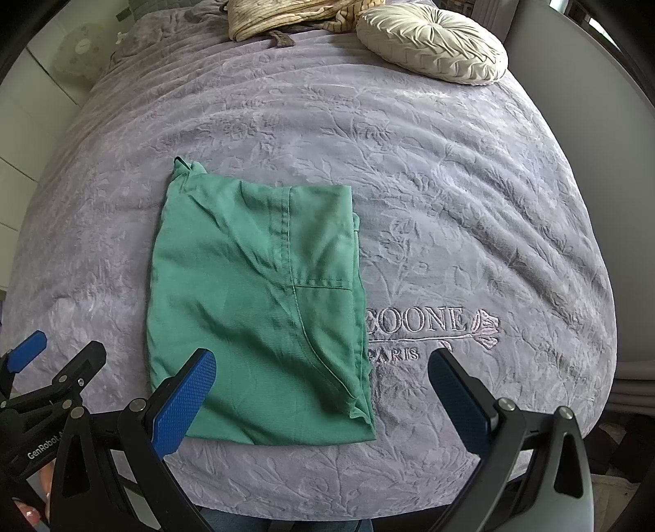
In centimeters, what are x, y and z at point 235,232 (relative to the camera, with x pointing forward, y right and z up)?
(26.8, -9.8, 5.2)

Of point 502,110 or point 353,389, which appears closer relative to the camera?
point 353,389

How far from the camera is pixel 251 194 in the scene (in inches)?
11.18

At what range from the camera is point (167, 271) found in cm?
26.9

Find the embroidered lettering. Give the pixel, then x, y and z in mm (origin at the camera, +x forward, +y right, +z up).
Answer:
(417, 323), at (267, 103, -49)

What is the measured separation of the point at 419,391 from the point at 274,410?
153 millimetres

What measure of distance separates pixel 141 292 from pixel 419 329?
37.5 centimetres

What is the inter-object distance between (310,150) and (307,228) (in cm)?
14.4

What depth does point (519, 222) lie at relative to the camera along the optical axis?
0.281 meters

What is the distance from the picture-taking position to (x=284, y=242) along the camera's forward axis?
0.880 ft

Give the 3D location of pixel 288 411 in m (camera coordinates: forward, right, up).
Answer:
(0.227, -0.034, -0.131)

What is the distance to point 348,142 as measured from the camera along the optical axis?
330 mm

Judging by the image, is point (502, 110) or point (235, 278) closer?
point (235, 278)

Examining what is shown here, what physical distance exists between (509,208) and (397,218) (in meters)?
0.179

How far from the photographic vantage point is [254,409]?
8.95 inches

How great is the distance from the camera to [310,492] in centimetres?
21.2

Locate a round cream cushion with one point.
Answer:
(433, 44)

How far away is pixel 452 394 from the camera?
0.081 m

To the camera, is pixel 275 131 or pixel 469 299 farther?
pixel 275 131
